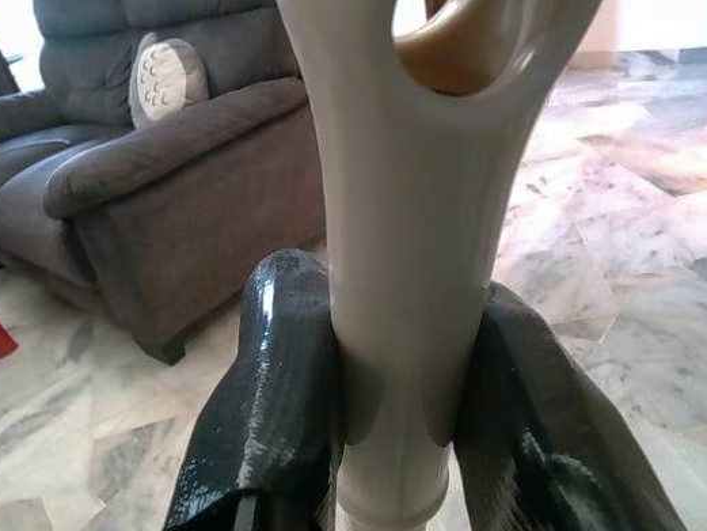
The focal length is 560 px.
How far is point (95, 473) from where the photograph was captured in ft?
3.623

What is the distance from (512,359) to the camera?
0.225ft

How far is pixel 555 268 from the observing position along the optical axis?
1.406 m

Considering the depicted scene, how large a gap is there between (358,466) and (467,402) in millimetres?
24

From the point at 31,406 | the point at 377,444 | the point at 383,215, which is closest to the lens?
the point at 383,215

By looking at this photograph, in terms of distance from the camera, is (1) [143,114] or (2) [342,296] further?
(1) [143,114]

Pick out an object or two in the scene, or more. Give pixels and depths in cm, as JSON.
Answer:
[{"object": "broom handle", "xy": [410, 204], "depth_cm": 5.9}]

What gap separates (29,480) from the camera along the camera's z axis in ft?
3.670

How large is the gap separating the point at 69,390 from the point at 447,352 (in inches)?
58.58

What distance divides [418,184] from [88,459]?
1.279 metres

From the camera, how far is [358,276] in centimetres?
6.6

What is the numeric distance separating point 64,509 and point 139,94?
1.002 metres

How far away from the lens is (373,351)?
7.2 cm

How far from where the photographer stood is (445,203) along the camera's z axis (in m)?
0.059

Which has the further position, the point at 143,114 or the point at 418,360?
the point at 143,114

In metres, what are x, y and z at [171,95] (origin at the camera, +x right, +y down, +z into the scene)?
(-0.464, -0.433, 1.389)

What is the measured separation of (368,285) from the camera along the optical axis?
0.067 metres

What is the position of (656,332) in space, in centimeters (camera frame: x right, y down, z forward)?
(63.2, 13.9, 114.5)
